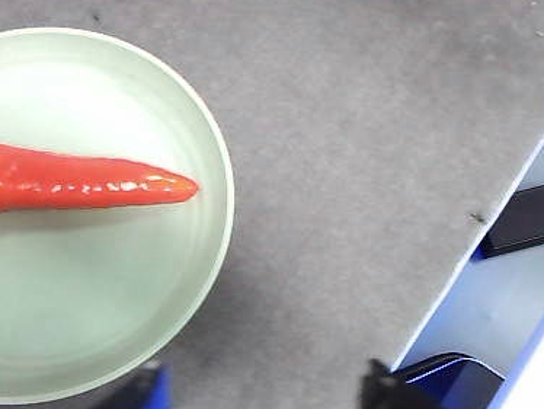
What distance is the plate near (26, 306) from the robot's fingertips (millimetres)? Just the number. 241
